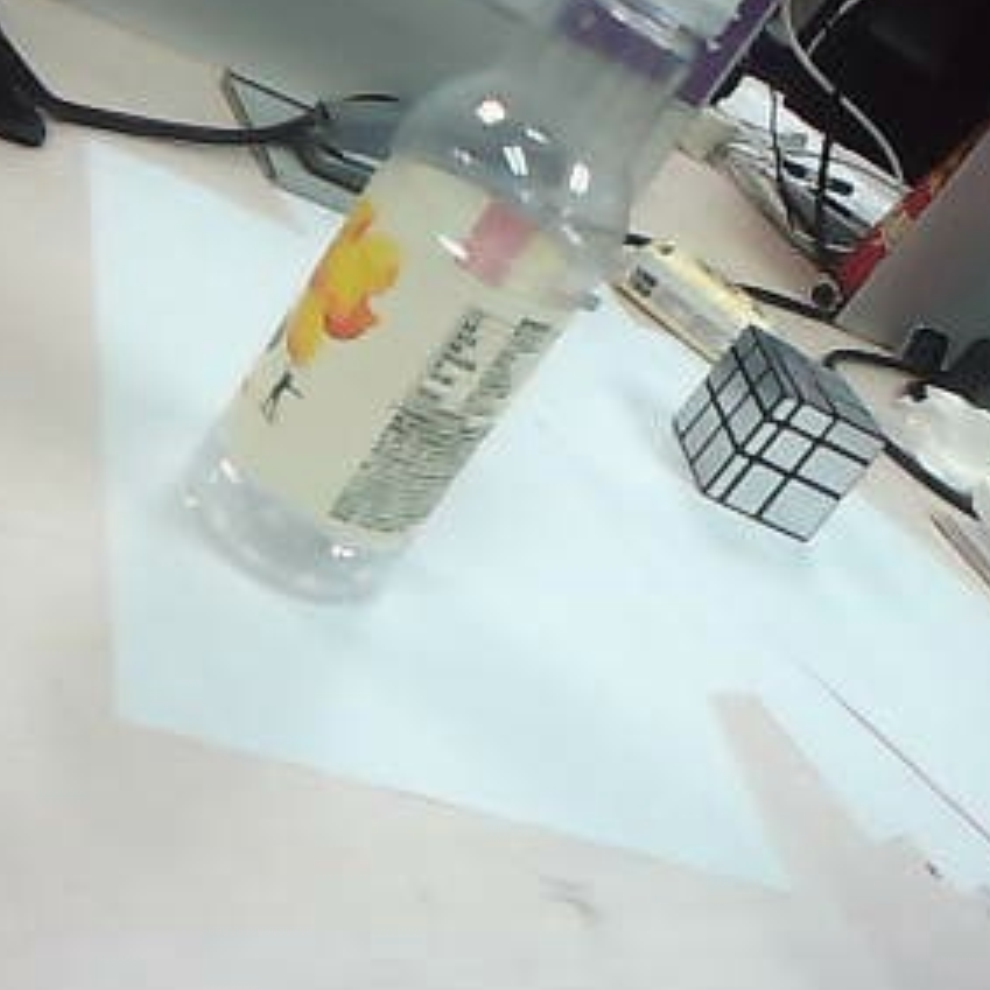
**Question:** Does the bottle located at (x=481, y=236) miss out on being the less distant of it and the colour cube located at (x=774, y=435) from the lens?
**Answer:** No

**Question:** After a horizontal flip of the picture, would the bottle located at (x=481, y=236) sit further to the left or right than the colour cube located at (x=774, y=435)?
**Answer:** Right

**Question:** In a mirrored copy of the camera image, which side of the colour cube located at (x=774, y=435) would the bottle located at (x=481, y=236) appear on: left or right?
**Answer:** Right

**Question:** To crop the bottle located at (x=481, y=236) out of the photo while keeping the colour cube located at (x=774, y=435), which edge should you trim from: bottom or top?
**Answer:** Top

